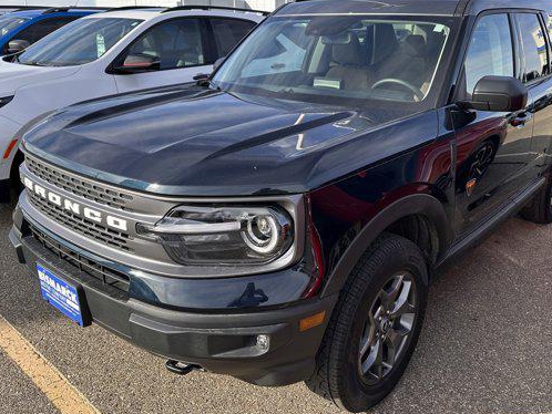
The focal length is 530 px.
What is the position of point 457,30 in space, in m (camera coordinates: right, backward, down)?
(0.98, -2.77, -0.96)

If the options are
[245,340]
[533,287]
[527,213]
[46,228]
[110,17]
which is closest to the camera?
[245,340]

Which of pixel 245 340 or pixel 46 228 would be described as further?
pixel 46 228

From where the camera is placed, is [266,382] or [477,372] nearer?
[266,382]

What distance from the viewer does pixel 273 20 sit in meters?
3.74

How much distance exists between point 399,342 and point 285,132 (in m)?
1.17

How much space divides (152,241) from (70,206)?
1.65 feet

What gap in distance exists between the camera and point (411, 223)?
2563 mm

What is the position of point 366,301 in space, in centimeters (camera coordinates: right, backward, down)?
(37, -215, 39)

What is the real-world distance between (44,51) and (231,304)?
15.5 ft

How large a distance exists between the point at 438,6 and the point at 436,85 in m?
0.60

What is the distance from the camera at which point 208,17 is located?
232 inches

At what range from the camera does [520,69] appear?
3491 millimetres

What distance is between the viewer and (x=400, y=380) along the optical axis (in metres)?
2.66

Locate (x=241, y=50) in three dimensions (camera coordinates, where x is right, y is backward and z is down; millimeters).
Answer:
(-246, -3686, -1109)

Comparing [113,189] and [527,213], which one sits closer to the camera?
[113,189]

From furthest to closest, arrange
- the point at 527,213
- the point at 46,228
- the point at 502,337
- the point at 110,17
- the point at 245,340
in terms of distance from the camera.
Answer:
the point at 110,17 → the point at 527,213 → the point at 502,337 → the point at 46,228 → the point at 245,340

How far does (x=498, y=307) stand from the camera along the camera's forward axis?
3.32m

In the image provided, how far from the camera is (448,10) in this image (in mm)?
2870

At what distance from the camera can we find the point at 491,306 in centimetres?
333

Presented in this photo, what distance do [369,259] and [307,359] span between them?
0.47 meters

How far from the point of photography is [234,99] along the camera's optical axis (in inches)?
116

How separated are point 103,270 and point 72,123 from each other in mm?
854
